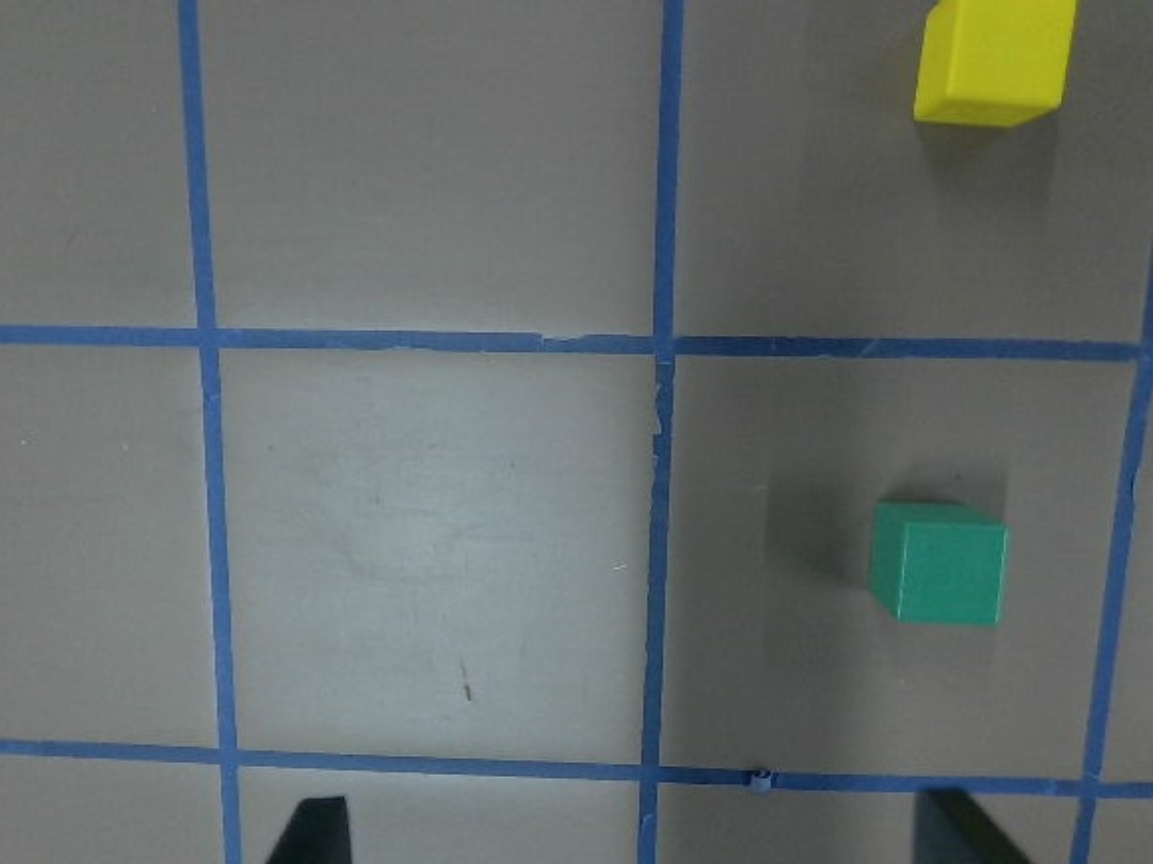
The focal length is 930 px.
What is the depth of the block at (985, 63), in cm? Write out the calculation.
Physical size ≈ 6.0 cm
Endpoints: (921, 63), (1066, 63)
Size in the image = 1066 - 921 = 145 px
Depth = focal length * physical size / size in the image = 930 * 6.0 / 145 = 38.5 cm
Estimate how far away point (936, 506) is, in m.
0.471
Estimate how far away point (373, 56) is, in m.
0.447
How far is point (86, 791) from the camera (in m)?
0.548
